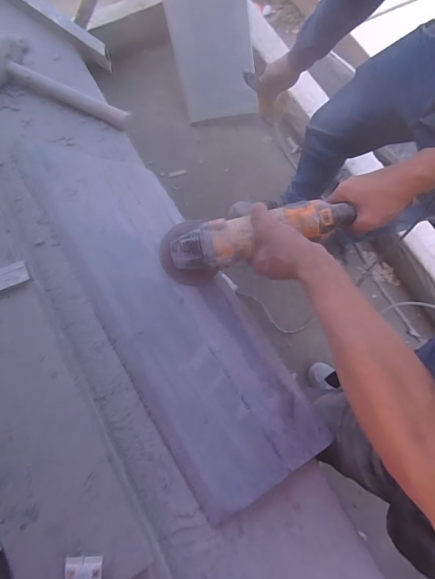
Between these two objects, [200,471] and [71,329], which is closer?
[200,471]

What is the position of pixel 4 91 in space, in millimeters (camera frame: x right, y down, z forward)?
(-445, -414, 730)

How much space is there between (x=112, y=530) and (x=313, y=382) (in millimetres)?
961

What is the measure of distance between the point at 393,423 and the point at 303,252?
0.232 m

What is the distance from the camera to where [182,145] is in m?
1.631

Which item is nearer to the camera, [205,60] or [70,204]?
[70,204]

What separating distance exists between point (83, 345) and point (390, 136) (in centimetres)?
86.3

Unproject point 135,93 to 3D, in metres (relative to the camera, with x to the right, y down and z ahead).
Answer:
(-0.416, -0.995, 1.775)

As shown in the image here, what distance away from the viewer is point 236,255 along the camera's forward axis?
0.510 meters

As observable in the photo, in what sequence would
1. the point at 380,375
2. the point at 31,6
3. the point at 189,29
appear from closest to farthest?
1. the point at 380,375
2. the point at 31,6
3. the point at 189,29

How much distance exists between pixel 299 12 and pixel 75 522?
7.831 feet

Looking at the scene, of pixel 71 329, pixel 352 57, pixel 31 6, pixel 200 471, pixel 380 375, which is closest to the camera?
pixel 380 375

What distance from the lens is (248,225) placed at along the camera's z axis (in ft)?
1.660

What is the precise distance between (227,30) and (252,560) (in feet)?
5.381

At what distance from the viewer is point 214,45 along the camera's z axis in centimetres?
138.3

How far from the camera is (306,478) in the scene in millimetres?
529

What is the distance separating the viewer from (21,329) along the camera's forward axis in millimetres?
523

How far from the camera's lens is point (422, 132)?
751mm

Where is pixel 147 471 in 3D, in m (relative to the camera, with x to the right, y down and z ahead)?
(-0.105, 0.274, 0.527)

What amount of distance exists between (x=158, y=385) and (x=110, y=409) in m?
0.081

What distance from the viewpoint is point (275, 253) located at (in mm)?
469

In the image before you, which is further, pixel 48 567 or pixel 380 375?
pixel 48 567

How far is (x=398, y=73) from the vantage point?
73.2 centimetres
